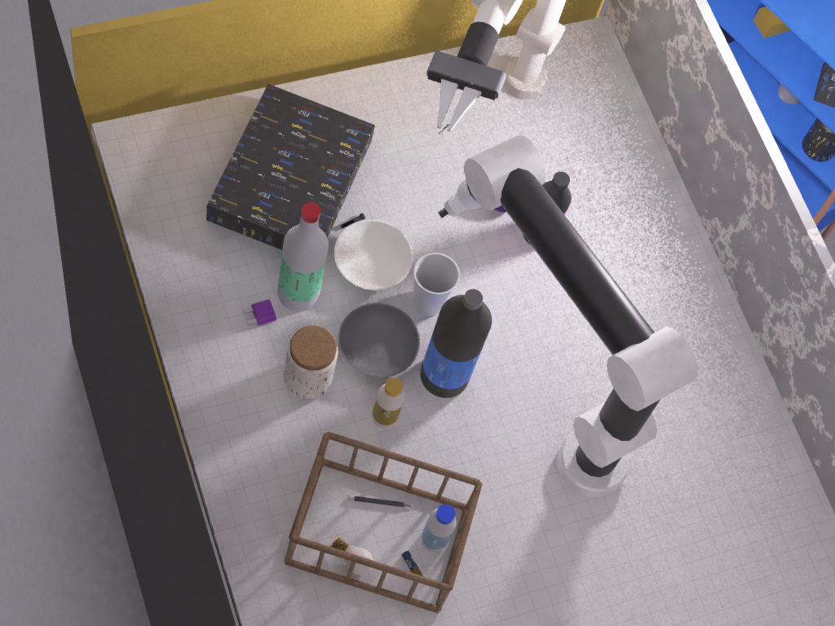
Depth estimate for the bowl seen at 373,254, please. (Unit: feet) A rough figure will do. 10 feet
Depth to the plug seen at 262,313, please. (Unit: feet) A rough figure will do. 9 feet
Estimate depth: the spot at pixel 832,33. (Unit: feet) A rough figure will do. 12 feet
Depth of the cup seen at 434,282 from the viewer? (Unit: feet) A rough figure will do. 10 feet
